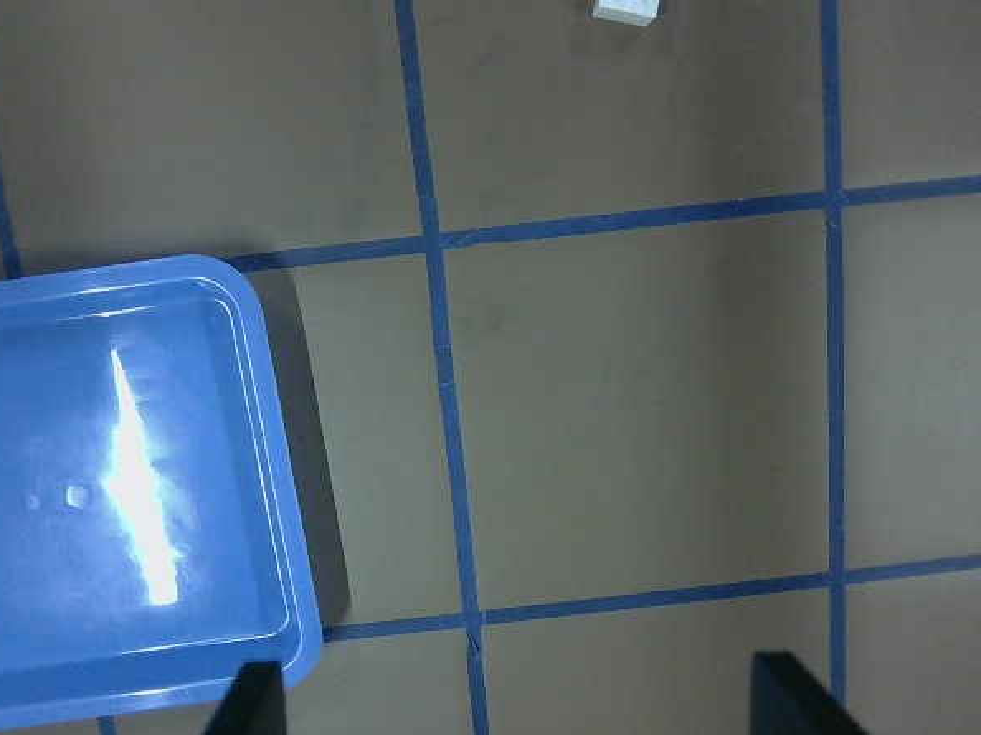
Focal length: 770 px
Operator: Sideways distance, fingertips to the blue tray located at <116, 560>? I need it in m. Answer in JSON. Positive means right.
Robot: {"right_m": -0.225}
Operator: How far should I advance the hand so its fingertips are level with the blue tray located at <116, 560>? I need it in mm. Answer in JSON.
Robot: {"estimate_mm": 313}
